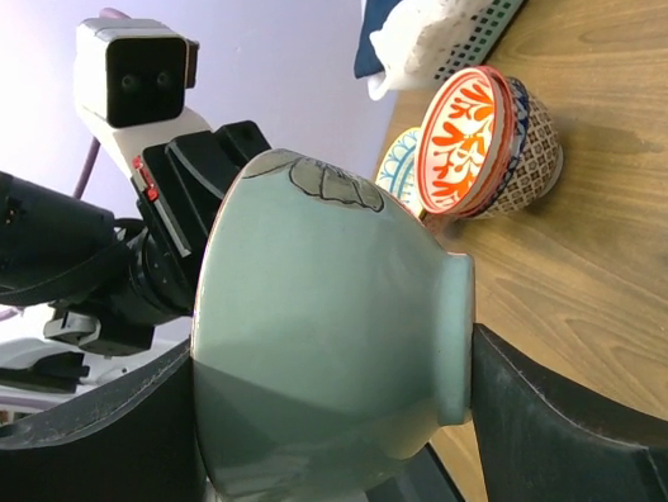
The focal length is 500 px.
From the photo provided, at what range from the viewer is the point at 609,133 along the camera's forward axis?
1.157 ft

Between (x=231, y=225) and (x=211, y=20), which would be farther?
(x=211, y=20)

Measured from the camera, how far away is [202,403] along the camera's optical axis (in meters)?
0.115

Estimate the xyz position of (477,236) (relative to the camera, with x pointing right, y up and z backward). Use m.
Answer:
(0.143, 0.014, -0.489)

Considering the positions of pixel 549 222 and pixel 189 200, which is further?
pixel 549 222

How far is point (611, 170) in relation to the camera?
13.47 inches

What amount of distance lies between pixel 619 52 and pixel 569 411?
0.374 meters

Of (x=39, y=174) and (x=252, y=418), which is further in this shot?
(x=39, y=174)

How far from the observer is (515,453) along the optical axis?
0.095 metres

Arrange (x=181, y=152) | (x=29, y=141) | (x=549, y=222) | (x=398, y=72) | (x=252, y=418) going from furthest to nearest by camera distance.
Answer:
(x=29, y=141), (x=398, y=72), (x=549, y=222), (x=181, y=152), (x=252, y=418)

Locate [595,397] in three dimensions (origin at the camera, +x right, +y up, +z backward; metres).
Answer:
(0.047, -0.026, -0.086)

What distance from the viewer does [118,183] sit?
78.4 cm

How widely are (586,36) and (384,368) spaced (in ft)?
1.311

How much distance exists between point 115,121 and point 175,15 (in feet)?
1.956

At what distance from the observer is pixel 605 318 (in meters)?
0.319

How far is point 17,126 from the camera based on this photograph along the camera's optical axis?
74.2 centimetres

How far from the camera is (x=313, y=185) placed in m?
0.132

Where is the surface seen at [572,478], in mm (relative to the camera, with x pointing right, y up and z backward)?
(34, -33, -68)

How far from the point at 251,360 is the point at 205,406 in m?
0.015

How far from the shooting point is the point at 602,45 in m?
0.379

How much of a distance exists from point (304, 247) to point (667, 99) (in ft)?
1.015

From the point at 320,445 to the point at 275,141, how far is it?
2.440 feet

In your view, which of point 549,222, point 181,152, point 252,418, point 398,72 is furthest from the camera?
point 398,72
